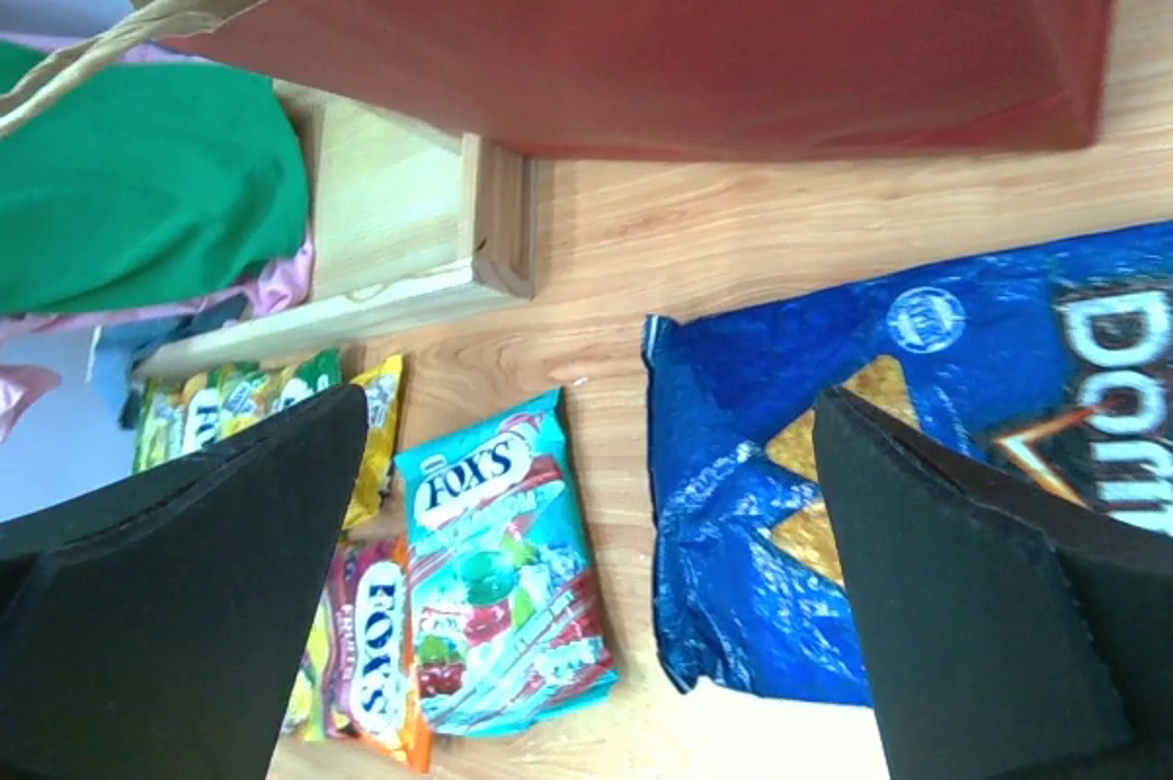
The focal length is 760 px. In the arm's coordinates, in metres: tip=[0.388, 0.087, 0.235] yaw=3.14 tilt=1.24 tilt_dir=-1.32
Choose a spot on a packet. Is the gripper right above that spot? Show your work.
Packet: pixel (514, 654)
Going straight down, the gripper lands at: (915, 476)
Offset right in the picture ≈ -0.214 m
Offset up in the picture ≈ -0.085 m
Picture right, in the arm's axes = (cos(yaw), sin(yaw)) = (cos(3.14), sin(3.14)) = (-1.000, 0.002)
Picture up, in the arm's axes = (-sin(yaw), cos(yaw)) = (-0.002, -1.000)
Move = offset right · picture right + offset up · picture up = -0.214 · (-1.000, 0.002) + (-0.085) · (-0.002, -1.000) = (0.214, 0.085) m
Target = tip + move = (0.388, 0.087) + (0.214, 0.085) = (0.602, 0.172) m
Length of the move = √(0.214² + 0.085²) = 0.230 m
Lined up (within 0.02 m)? 0.230 ≥ 0.02, so no
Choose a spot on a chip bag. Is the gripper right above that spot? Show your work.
Chip bag: pixel (1082, 361)
Going straight down, the gripper lands at: (915, 476)
Offset right in the picture ≈ 0.069 m
Offset up in the picture ≈ 0.038 m
Picture right, in the arm's axes = (cos(yaw), sin(yaw)) = (cos(3.14), sin(3.14)) = (-1.000, 0.002)
Picture up, in the arm's axes = (-sin(yaw), cos(yaw)) = (-0.002, -1.000)
Move = offset right · picture right + offset up · picture up = 0.069 · (-1.000, 0.002) + 0.038 · (-0.002, -1.000) = (-0.069, -0.038) m
Target = tip + move = (0.388, 0.087) + (-0.069, -0.038) = (0.319, 0.049) m
Length of the move = √((-0.069)² + (-0.038)²) = 0.079 m
Lined up (within 0.02 m)? 0.079 ≥ 0.02, so no
